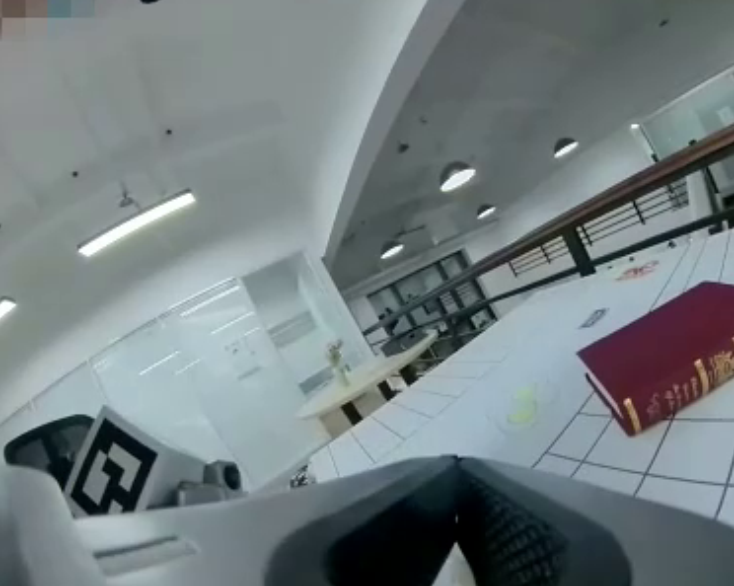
- Work out how far the point at (231, 397) is from the camera's viewpoint. Tell me briefly.
- 3.59 m.
- Going by depth from the camera, is the point at (350, 364) the nearer one relative to the red book @ (689, 354)? Reply YES or NO.
- NO
- From where this photo was taken, how far away is the point at (699, 192)? Tell me briefly.
- About 2.31 m from the camera.
- Estimate depth: the point at (364, 285). Tell me briefly.
- Approximately 5.85 m.
- The point at (257, 93) — depth? Tell me briefly.
- 2.95 m from the camera.
- How much is the distance from the point at (350, 364) to the red book @ (689, 354)? Tell me briefly.
- Roughly 4.11 m in a straight line.
- From the camera, how far is the point at (547, 115)? Tell me briefly.
- It's roughly 4.23 m from the lens.
